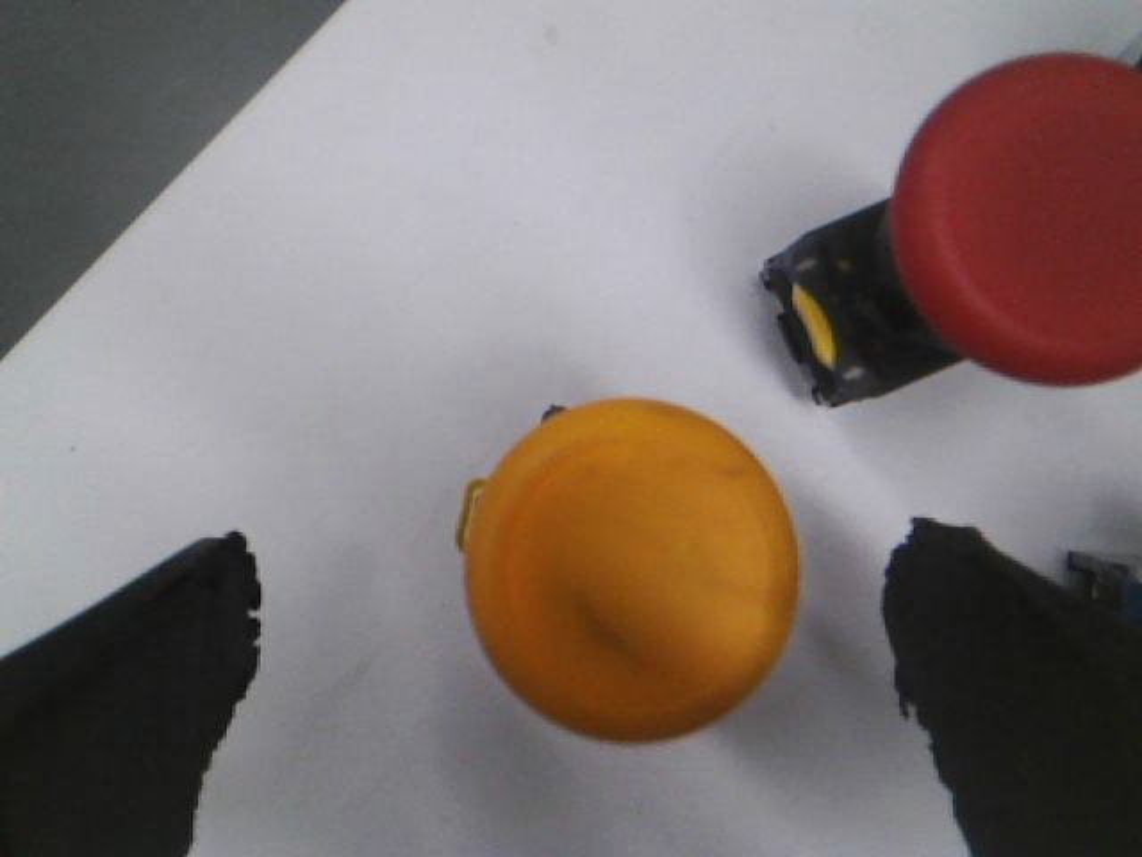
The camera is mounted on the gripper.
In the camera image, which way does the gripper travel when it goes straight from the red button at (1017, 197) over to the yellow button at (632, 543): right or left? left
From the camera's view, which side of the yellow button at (632, 543) should you push, right or left, to slide it toward the red button at (1017, 197)? left
